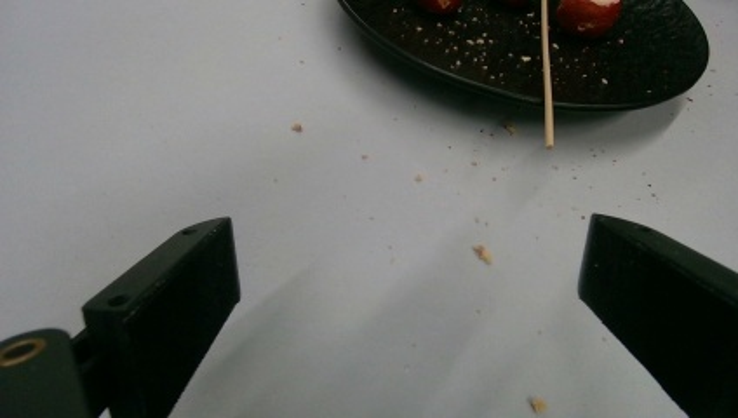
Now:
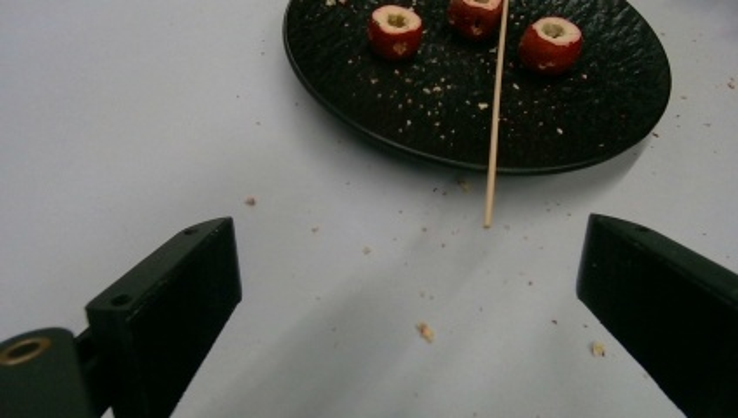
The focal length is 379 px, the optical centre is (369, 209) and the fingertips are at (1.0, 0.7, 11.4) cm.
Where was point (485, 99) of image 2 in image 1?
[527, 53]
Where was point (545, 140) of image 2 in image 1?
[591, 87]
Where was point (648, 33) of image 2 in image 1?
[680, 6]
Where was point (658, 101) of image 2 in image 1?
[699, 60]
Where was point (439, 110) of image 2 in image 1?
[484, 58]
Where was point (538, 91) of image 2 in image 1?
[577, 51]
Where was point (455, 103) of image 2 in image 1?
[498, 55]
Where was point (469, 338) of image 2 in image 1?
[527, 263]
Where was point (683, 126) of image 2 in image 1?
[715, 94]
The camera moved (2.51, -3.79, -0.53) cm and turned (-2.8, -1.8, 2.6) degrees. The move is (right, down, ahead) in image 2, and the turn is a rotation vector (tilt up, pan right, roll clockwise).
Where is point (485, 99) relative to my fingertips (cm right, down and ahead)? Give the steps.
Same point in image 1: (527, 53)
Lens distortion: small
With the camera's turn undone = (527, 53) rotated by (2.8, 1.8, -2.6) degrees = (537, 21)
Disparity in y = 21 - 99 = -78 px
Pixels from centre = 21 - 209 = -188 px
Depth = (focal length * move down - pixels from centre * move ahead) / disparity = (379 * (-3.79) - (-188) * (-0.53)) / (-78) = (-1436.41 - 99.64) / (-78) = -1536.05 / (-78) = 19.7 cm
Right of the camera = (x - centre x) * depth / focal length = (485 - 369) * 19.7 / 379 = 6.0 cm
Down from the camera = (y - centre y) * depth / focal length = (99 - 209) * 19.7 / 379 = -5.7 cm
Offset = (right, down, depth) - fingertips = (6.0, -5.7, 19.7) - (1.0, 0.7, 11.4) = (5.0, -6.4, 8.3) cm
Between the fingers? no
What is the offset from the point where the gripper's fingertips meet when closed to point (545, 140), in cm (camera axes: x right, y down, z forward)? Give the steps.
Same point in image 1: (591, 87)
Lens distortion: small
With the camera's turn undone = (591, 87) rotated by (2.8, 1.8, -2.6) degrees = (605, 53)
Disparity in y = 53 - 140 = -87 px
Pixels from centre = 53 - 209 = -156 px
Depth = (focal length * move down - pixels from centre * move ahead) / disparity = (379 * (-3.79) - (-156) * (-0.53)) / (-87) = (-1436.41 - 82.68) / (-87) = -1519.09 / (-87) = 17.5 cm
Right of the camera = (x - centre x) * depth / focal length = (545 - 369) * 17.5 / 379 = 8.1 cm
Down from the camera = (y - centre y) * depth / focal length = (140 - 209) * 17.5 / 379 = -3.2 cm
Offset = (right, down, depth) - fingertips = (8.1, -3.2, 17.5) - (1.0, 0.7, 11.4) = (7.1, -3.9, 6.1) cm
Between the fingers? no
